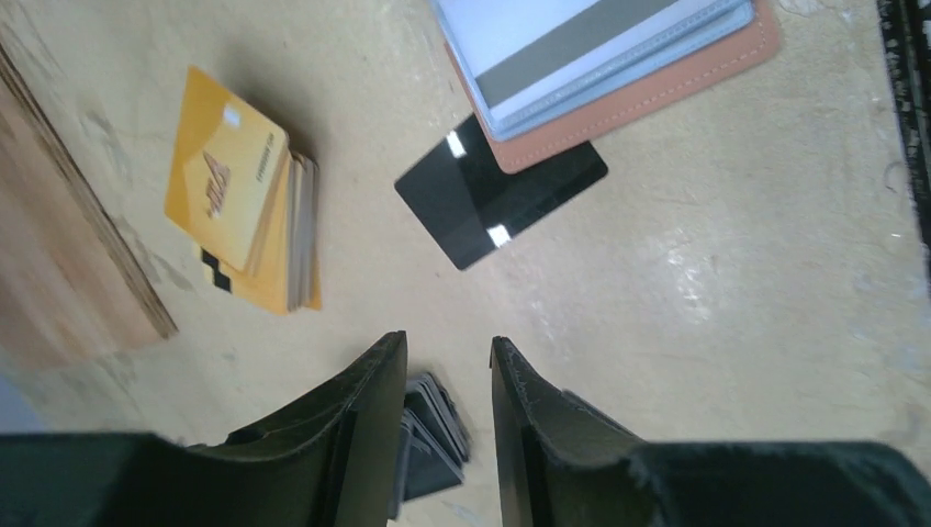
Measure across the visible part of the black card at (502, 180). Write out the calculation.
Physical size ≈ 5.3 cm
Opposite edges: (463, 123), (532, 223)
Size in pixels = √((532 − 463)² + (223 − 123)²) = 121 px
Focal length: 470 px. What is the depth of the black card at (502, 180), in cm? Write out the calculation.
Depth = focal length × physical size / size in pixels = 470 × 5.3 / 121 = 20.6 cm
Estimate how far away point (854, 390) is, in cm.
19.0
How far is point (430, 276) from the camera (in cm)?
23.9
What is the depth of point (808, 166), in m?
0.165
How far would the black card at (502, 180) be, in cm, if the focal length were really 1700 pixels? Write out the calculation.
Depth = focal length × physical size / size in pixels = 1700 × 5.3 / 121 = 74.5 cm
